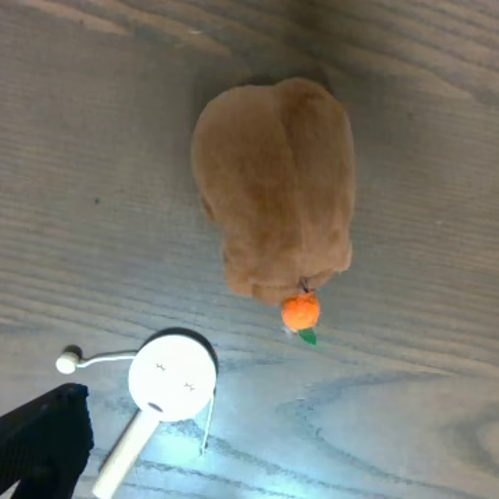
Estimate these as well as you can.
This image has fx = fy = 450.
How far ahead of the fingertips, along the gripper's axis, is the brown plush toy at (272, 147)?
4.9 in more.
How far ahead of the fingertips, along the gripper's axis, is the small orange tuft?
5.0 in more.
lateral offset of the brown plush toy from the gripper fingers?
0.4 in left to line up with the brown plush toy.
